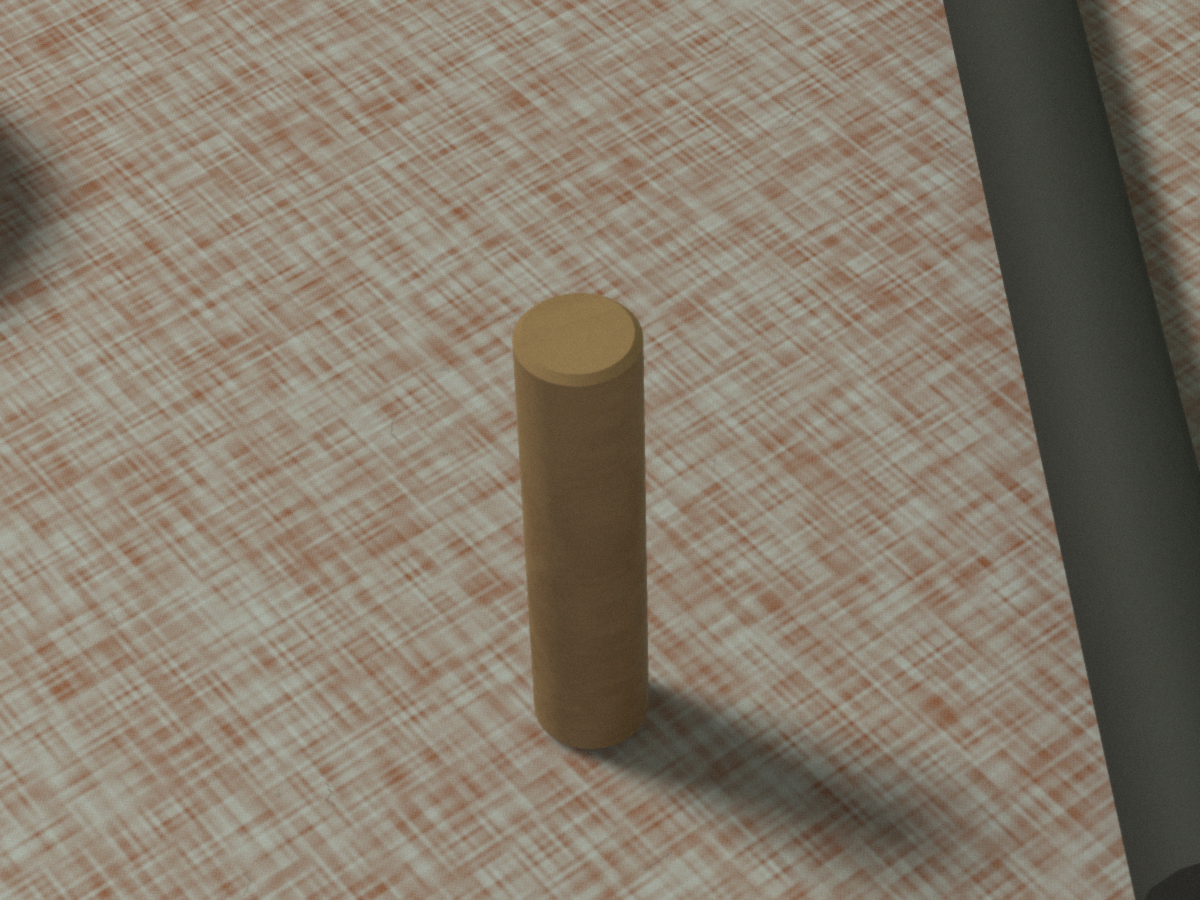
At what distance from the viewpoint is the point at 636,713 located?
0.477 m

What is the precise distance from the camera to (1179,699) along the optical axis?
17.78 inches

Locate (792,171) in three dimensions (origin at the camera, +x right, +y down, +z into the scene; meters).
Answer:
(0.036, -0.052, 0.569)

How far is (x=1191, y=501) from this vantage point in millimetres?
481

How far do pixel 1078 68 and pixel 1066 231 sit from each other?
0.046 meters

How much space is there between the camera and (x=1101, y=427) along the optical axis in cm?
49.0

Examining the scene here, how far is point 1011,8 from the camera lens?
0.561m

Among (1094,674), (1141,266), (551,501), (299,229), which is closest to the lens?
(551,501)

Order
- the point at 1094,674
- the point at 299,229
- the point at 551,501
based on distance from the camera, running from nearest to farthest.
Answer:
the point at 551,501 → the point at 1094,674 → the point at 299,229

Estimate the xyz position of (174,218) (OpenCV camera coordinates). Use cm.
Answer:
(-7.9, -4.3, 56.4)

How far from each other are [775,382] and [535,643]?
8.8 cm

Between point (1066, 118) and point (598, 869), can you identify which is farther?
point (1066, 118)

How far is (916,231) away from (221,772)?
6.63 inches

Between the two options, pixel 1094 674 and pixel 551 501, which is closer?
pixel 551 501

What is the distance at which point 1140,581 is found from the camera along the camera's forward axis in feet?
1.535

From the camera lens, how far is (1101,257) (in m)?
0.516

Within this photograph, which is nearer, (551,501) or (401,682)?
(551,501)

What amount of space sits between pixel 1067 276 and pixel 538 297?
9.6 cm

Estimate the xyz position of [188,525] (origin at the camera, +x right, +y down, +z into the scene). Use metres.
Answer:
(-0.069, 0.013, 0.513)

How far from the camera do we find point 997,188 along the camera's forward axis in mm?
538

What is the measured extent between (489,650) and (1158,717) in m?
0.109

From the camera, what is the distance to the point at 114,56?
1.956 feet
